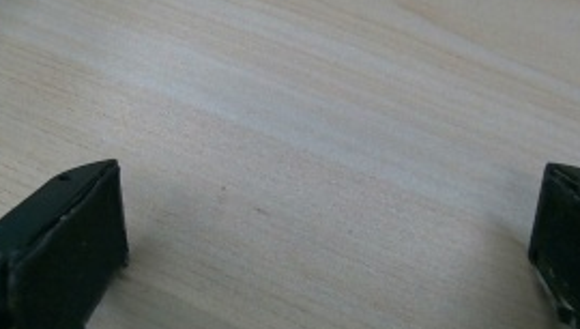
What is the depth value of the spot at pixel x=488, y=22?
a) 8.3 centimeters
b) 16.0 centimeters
b

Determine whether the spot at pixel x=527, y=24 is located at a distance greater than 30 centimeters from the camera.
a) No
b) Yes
a

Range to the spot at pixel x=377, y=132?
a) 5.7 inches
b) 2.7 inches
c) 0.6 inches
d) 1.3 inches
a

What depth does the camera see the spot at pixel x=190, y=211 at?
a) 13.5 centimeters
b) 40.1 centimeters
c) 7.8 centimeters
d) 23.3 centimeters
a

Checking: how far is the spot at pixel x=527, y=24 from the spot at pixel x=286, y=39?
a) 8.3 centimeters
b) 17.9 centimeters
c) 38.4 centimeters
a

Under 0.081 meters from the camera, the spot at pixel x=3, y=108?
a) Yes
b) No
b

